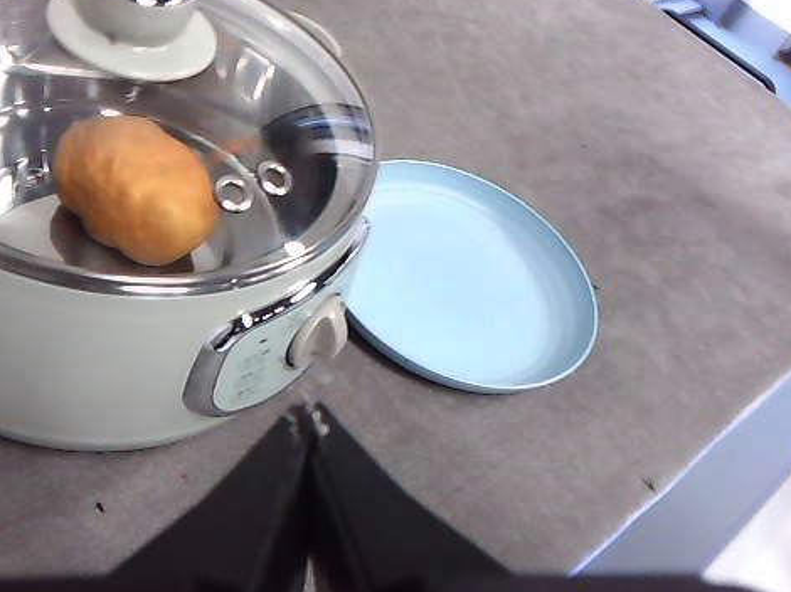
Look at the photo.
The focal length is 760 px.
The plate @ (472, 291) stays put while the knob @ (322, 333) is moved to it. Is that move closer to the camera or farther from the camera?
Farther
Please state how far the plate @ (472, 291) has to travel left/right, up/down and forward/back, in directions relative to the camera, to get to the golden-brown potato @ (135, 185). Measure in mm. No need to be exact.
192 mm to the left; 53 mm up; 161 mm back
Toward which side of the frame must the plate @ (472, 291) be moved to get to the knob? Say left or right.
Left
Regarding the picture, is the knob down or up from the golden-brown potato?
Down
